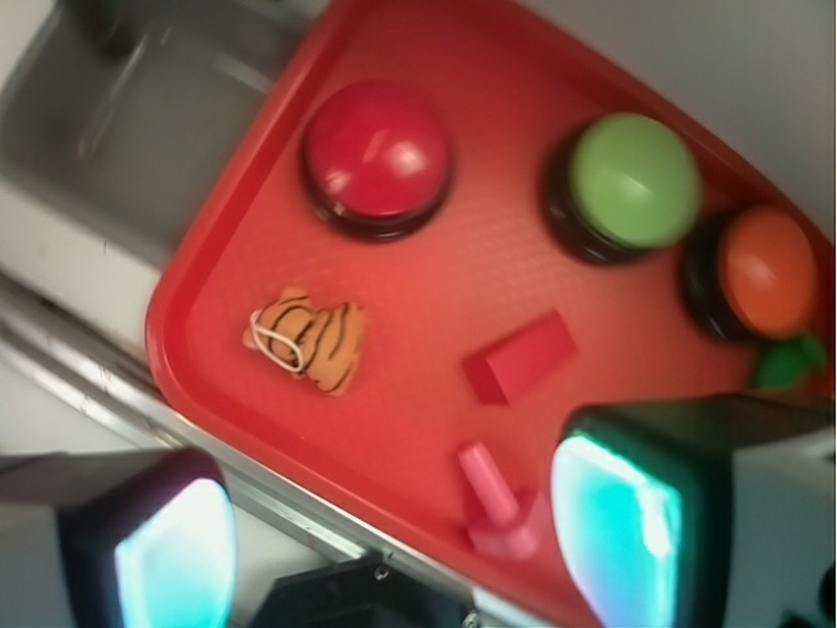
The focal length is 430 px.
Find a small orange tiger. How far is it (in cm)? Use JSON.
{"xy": [315, 343], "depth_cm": 21.0}
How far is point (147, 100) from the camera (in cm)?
24.1
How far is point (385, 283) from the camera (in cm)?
24.9
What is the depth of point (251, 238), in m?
0.244
